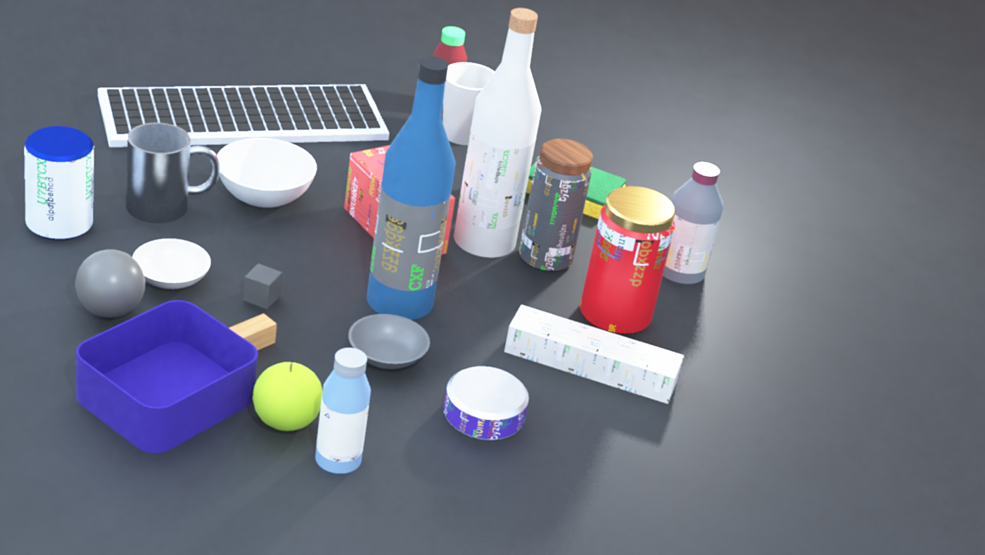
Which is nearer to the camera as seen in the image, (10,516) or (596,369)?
(10,516)

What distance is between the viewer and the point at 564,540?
1552 mm

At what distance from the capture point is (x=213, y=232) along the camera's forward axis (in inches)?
74.49

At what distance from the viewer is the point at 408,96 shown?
2.24 meters

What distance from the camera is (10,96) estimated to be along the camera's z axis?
6.817ft

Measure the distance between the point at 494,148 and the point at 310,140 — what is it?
33.6 centimetres

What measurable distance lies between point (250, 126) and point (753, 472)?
80.7cm

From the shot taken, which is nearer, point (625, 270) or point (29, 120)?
point (625, 270)

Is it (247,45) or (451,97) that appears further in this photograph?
(247,45)

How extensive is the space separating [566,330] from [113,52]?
2.717 feet

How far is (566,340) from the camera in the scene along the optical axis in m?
1.76

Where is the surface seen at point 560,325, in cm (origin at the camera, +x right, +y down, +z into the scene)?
(7.4, 5.3, 177.9)

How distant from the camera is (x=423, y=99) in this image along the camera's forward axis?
1.68m

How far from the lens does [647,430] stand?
5.609 ft

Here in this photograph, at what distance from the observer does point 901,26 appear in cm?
269.3

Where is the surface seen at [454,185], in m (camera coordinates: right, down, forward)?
(-0.048, -0.117, 2.060)

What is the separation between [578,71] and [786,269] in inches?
20.61
